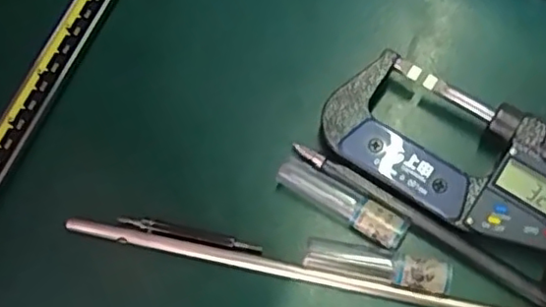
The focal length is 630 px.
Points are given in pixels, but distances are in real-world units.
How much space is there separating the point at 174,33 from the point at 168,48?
10 mm

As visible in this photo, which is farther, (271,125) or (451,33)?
(271,125)

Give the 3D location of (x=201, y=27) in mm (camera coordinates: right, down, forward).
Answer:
(-47, -83, 410)

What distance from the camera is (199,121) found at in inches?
16.41

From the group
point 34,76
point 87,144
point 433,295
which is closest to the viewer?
point 433,295

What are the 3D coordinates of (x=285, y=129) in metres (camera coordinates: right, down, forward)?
(0.008, -0.016, 0.411)

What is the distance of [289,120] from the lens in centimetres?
41.1

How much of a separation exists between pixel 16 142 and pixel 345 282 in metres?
0.16

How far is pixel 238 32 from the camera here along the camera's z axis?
40.9 centimetres

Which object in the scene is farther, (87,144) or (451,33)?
(87,144)

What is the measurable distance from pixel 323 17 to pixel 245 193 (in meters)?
0.12

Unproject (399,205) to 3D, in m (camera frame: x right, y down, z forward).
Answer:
(0.052, 0.021, 0.257)

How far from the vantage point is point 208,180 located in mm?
416

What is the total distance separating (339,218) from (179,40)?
200mm

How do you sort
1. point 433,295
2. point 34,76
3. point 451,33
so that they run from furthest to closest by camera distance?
point 451,33
point 34,76
point 433,295

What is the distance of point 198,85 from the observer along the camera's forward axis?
41.5 cm

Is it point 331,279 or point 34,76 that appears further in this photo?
point 34,76

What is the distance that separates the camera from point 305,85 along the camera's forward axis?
0.41 m

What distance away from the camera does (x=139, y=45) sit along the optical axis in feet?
1.34

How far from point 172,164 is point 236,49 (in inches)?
3.42

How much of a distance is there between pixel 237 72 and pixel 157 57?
53 millimetres

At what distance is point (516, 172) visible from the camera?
247mm

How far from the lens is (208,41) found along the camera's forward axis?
0.41 metres
